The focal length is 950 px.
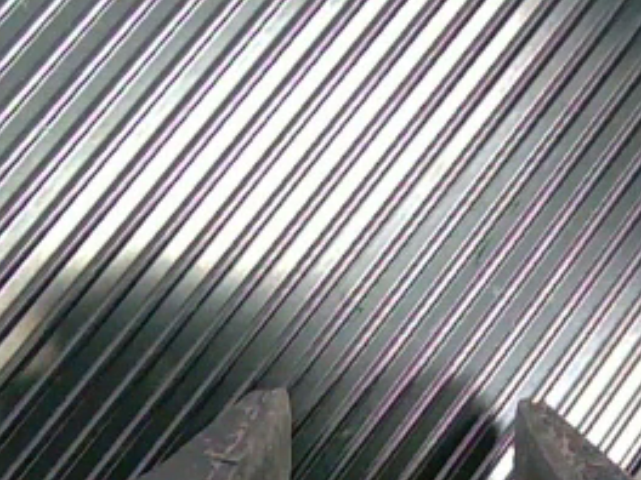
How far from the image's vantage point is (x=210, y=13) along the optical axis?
15.4 cm

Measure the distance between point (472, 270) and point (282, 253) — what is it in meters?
0.03

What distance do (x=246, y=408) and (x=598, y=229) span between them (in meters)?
0.07

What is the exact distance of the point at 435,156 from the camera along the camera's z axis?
15.8 centimetres

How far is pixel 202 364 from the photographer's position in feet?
0.49

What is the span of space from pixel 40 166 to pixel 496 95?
0.07 m

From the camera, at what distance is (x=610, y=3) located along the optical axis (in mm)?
165

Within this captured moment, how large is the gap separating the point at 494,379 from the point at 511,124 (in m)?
0.04

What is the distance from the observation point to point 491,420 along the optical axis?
15.6cm

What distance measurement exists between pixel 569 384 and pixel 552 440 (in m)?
0.04

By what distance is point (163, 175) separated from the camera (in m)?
0.15

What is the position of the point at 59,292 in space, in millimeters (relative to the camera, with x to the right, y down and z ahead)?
(-39, 8, 147)

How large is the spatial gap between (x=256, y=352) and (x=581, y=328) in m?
0.06

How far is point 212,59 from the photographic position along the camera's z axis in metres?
0.15

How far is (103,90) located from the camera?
15.1 cm

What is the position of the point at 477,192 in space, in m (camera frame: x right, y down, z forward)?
(0.026, -0.008, 0.159)

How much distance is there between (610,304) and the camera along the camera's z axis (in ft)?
0.53

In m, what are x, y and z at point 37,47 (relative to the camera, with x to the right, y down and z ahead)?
(-0.042, -0.029, 0.149)
